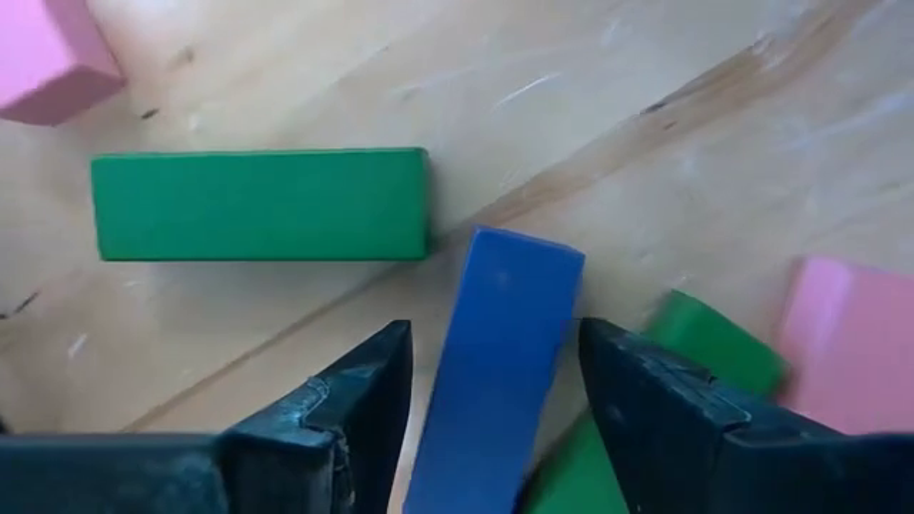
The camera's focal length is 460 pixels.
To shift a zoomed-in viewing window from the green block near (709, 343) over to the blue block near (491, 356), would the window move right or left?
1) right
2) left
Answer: 2) left
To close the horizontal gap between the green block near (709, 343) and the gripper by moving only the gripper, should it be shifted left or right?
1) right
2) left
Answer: 1) right
